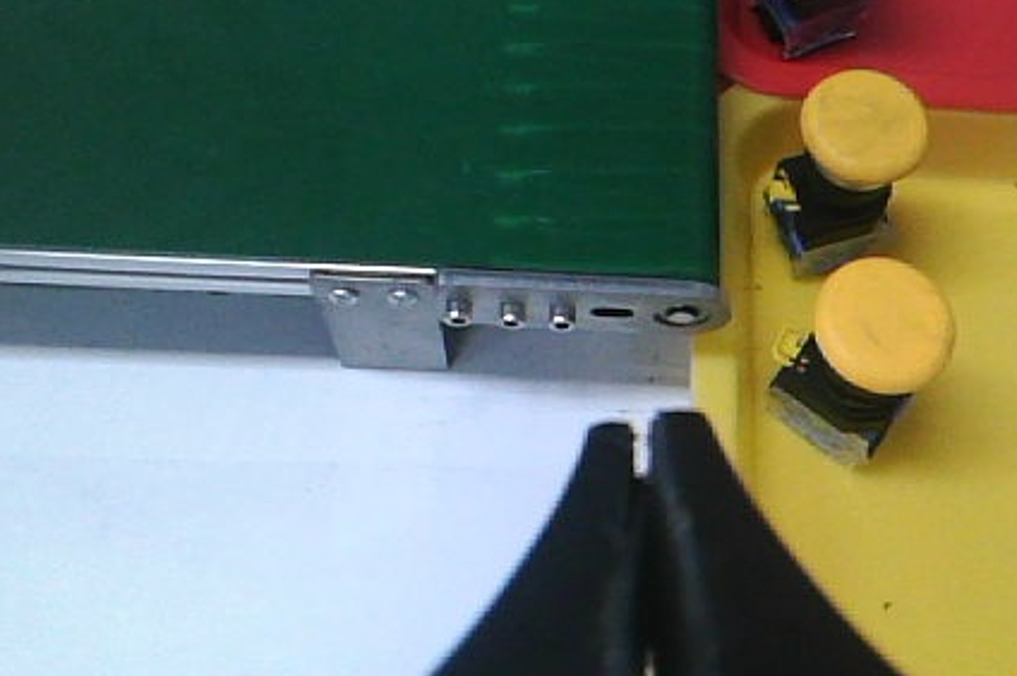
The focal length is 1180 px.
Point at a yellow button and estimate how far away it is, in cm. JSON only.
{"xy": [883, 329], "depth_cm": 31.0}
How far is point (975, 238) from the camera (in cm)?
40.8
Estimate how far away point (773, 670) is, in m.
0.072
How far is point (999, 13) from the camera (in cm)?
45.5
